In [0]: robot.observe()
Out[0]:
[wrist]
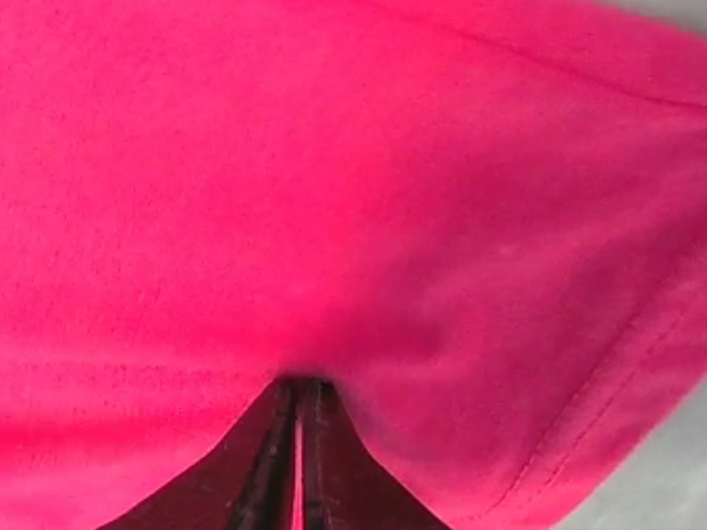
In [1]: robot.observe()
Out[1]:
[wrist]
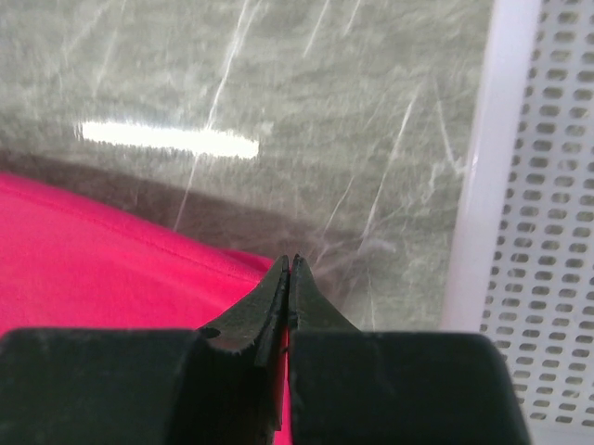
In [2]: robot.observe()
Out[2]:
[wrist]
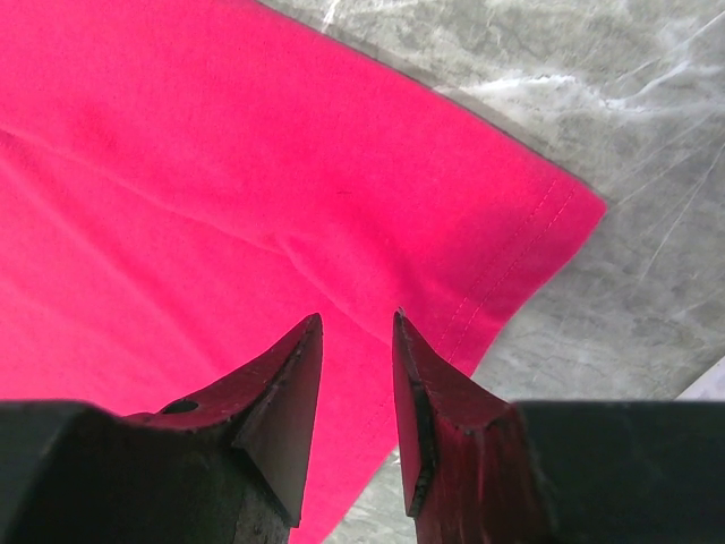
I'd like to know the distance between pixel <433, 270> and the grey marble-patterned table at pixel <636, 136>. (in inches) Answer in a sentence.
The estimated distance from the grey marble-patterned table at pixel <636, 136> to pixel <433, 270> is 3.5 inches.
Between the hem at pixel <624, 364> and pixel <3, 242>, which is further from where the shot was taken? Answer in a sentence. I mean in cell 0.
Between pixel <3, 242> and the hem at pixel <624, 364>, the object deeper in the scene is the hem at pixel <624, 364>.
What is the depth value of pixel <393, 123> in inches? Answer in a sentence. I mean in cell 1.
From the lens, pixel <393, 123> is about 8.5 inches away.
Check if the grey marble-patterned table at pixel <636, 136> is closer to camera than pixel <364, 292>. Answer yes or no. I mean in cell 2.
Yes
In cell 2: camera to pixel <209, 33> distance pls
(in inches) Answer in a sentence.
Relative to the camera, pixel <209, 33> sits at a depth of 6.4 inches.
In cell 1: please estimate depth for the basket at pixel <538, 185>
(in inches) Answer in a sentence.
From the lens, the basket at pixel <538, 185> is about 8.3 inches away.
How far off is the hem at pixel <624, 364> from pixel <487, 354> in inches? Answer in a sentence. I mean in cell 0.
As the crow flies, pixel <487, 354> to the hem at pixel <624, 364> is 0.9 inches.
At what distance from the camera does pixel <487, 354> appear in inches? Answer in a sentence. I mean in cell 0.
The depth of pixel <487, 354> is 5.5 inches.
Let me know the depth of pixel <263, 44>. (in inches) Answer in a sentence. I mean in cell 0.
Judging by eye, pixel <263, 44> is 4.2 inches from the camera.
